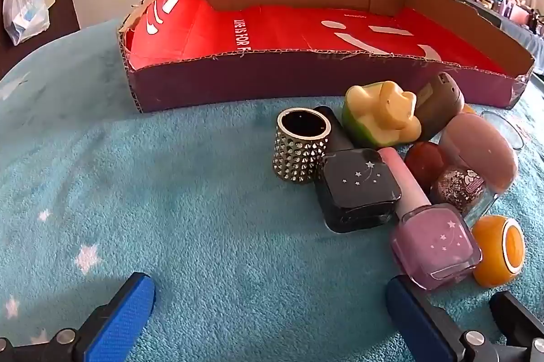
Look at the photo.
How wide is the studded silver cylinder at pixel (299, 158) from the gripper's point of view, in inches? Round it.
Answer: The real width of the studded silver cylinder at pixel (299, 158) is roughly 1 inch.
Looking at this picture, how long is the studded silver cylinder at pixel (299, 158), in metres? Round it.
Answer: The object referred to as the studded silver cylinder at pixel (299, 158) is roughly 0.04 metres long.
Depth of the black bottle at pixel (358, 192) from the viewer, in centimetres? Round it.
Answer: Along the camera's viewing axis, the black bottle at pixel (358, 192) is 12 centimetres out.
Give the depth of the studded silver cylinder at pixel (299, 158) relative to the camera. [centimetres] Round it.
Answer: The studded silver cylinder at pixel (299, 158) is at a depth of 13 centimetres.
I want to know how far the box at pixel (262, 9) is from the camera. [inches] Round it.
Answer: The range from the camera to the box at pixel (262, 9) is 13 inches.
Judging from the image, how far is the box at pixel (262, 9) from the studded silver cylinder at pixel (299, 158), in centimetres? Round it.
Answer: Straight-line distance, the box at pixel (262, 9) to the studded silver cylinder at pixel (299, 158): 31 centimetres.
